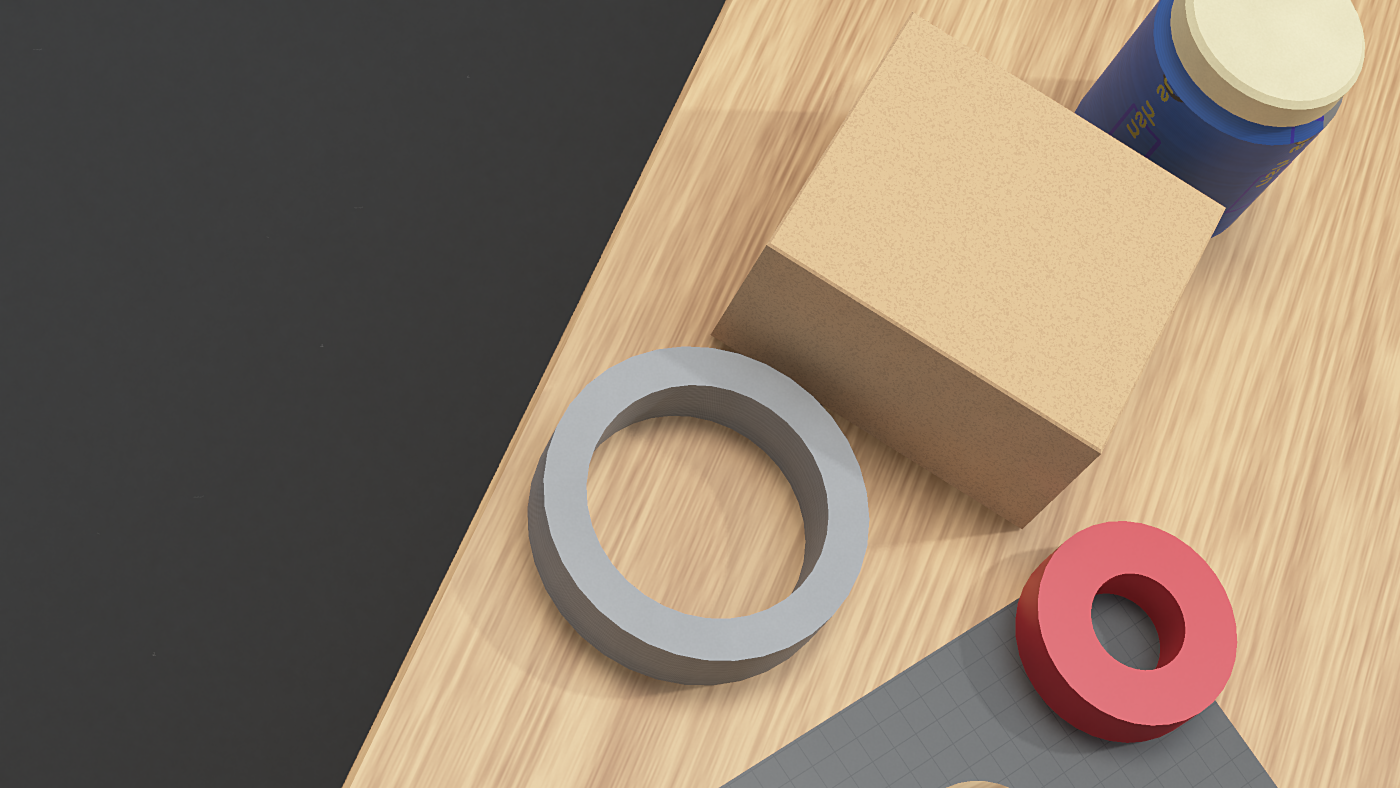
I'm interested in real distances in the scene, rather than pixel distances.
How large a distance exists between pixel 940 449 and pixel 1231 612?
0.348 ft

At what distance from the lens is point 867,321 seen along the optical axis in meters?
0.763

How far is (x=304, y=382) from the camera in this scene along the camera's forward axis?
1547 millimetres

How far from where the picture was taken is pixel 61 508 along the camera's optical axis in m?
1.474

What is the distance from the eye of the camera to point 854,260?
762mm

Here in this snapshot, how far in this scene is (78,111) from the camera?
1582 mm

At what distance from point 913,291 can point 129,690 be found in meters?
0.808

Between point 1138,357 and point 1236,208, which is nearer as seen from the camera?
point 1138,357

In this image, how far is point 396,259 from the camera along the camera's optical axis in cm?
159.8

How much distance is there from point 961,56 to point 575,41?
0.921 metres

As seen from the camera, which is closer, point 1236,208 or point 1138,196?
point 1138,196

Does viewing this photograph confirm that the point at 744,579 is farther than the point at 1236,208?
No

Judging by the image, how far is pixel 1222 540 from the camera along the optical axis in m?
0.834

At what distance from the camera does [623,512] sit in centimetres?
78.1

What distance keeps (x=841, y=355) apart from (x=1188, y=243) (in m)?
0.117

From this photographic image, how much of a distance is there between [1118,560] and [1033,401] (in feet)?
0.234

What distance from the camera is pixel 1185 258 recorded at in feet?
2.609

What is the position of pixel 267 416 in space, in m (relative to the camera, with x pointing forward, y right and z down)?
(1.532, -0.263, 0.014)

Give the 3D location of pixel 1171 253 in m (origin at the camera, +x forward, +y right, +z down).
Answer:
(0.794, 0.149, -0.044)

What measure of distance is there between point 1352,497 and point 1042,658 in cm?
14.3

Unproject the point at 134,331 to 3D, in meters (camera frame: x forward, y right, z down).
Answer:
(1.532, -0.343, -0.038)
